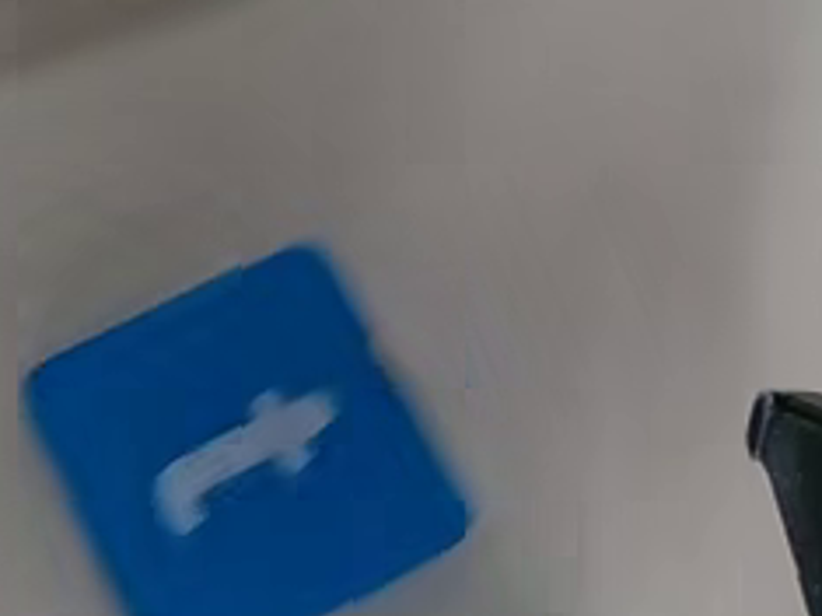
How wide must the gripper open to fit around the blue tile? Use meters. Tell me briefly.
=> I'd say 0.030 meters.
